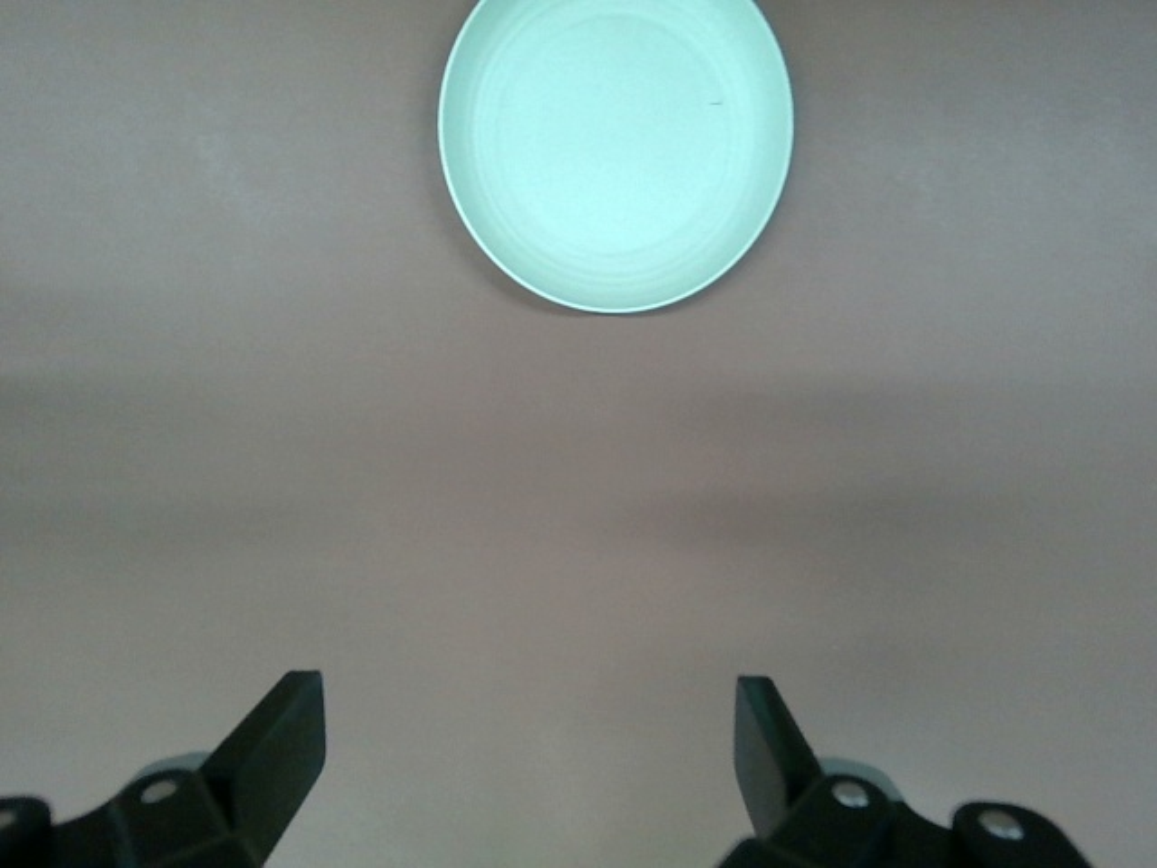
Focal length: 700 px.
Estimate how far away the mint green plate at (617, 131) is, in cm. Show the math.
True size ≈ 22.5 cm
Opposite edges: (442, 156), (789, 156)
Apparent size = 789 - 442 = 347 px
Depth = focal length * true size / apparent size = 700 * 22.5 / 347 = 45.4 cm
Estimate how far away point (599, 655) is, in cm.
56.1
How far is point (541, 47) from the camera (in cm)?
44.7
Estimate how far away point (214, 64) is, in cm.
44.8
